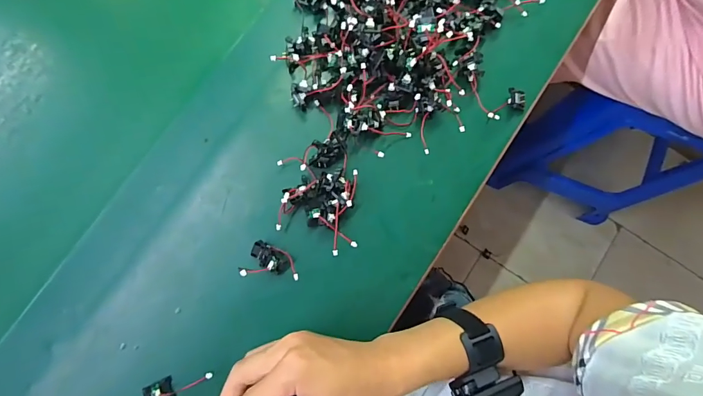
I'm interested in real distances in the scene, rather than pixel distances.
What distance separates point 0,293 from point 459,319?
0.807 m

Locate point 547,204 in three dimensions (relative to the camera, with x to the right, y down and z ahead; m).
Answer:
(0.566, 0.018, 1.142)

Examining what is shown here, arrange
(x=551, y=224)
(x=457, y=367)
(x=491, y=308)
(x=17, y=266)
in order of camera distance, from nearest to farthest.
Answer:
1. (x=457, y=367)
2. (x=491, y=308)
3. (x=17, y=266)
4. (x=551, y=224)

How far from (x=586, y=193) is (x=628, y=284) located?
1.194 ft

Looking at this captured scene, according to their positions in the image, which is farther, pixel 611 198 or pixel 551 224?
pixel 551 224

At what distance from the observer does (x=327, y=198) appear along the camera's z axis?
0.385m

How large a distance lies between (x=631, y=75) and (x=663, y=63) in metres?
0.039

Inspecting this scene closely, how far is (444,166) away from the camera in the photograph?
0.417 metres

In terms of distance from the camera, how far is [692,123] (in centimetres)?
57.4

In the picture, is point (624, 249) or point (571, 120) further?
point (624, 249)

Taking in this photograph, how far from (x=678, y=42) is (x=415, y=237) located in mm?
451

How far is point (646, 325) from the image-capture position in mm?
277

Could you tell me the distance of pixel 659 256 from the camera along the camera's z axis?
3.819 feet

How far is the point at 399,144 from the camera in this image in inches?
16.35

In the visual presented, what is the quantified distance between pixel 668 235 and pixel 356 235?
1.196 m

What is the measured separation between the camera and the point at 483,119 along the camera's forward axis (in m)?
0.419

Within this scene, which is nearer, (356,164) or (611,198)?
(356,164)

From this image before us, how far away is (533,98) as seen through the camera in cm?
42.5

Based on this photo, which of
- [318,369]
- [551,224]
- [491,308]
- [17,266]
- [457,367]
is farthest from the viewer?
[551,224]

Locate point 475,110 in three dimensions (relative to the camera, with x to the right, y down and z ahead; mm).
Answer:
(132, -93, 420)

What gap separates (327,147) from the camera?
39.3 cm

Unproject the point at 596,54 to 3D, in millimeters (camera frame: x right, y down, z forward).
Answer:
(363, -212, 586)

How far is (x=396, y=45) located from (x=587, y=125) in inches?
22.68
